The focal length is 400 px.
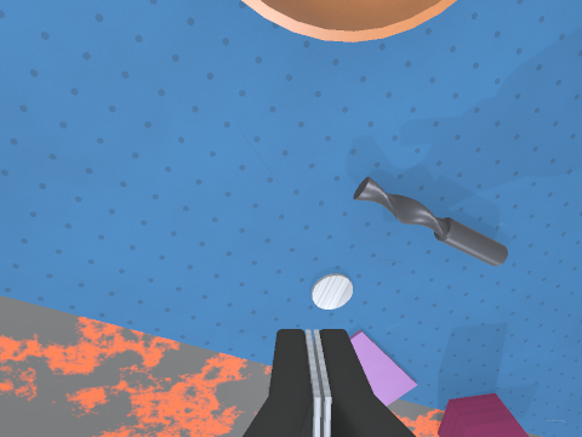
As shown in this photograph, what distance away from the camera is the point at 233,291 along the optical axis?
0.192 m

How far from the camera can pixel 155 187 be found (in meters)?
0.160

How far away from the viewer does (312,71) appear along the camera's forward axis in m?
0.152

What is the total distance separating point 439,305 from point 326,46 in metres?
0.151

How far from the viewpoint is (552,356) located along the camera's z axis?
268mm

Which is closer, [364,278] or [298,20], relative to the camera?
[298,20]

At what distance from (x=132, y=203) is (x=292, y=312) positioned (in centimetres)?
9.6

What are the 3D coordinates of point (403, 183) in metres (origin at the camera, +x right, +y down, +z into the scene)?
(0.051, -0.016, 0.184)

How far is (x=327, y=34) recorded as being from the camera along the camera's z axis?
4.71 inches

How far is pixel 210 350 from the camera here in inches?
8.15

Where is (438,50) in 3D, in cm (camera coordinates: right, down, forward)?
(5.7, -6.5, 15.9)

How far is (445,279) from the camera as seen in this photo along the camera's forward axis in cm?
21.7

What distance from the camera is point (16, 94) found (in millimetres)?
135

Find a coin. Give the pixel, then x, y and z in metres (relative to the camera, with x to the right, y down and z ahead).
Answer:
(331, 291), at (0.020, 0.037, 0.202)

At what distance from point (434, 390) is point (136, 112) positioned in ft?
0.785

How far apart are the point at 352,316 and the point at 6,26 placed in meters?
0.191

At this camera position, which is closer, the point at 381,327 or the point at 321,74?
the point at 321,74
